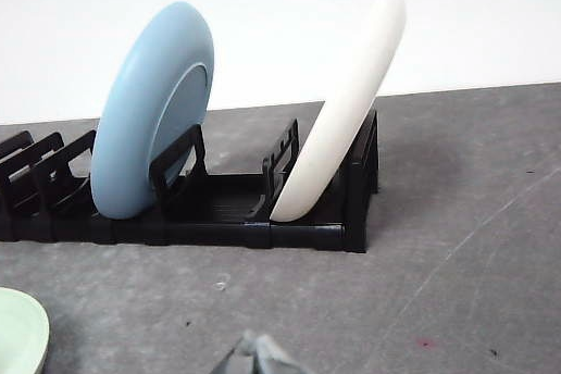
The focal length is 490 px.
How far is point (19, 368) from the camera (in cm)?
32.4
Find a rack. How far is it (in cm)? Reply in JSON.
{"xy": [224, 200], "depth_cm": 50.0}
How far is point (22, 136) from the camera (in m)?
0.550
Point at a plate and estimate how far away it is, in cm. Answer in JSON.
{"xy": [159, 92], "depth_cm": 36.4}
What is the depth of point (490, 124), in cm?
57.1
